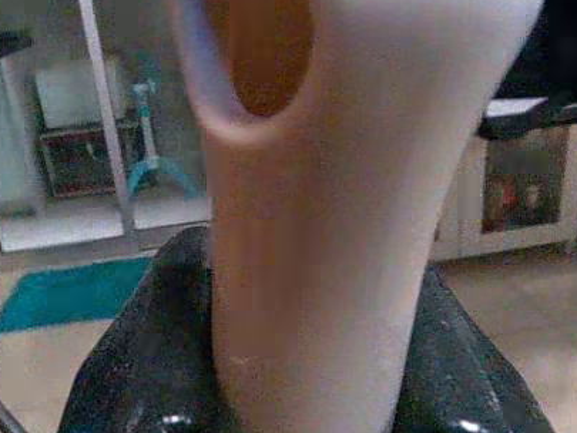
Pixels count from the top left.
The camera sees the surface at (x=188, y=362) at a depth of 0.062 metres.
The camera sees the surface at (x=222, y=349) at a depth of 0.060 metres.
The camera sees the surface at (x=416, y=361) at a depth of 0.066 metres.
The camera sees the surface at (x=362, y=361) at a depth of 0.057 metres.
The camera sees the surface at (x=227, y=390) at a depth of 0.061 metres.
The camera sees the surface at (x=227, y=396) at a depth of 0.062 metres.
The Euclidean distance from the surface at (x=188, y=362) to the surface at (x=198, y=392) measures 0.004 metres.
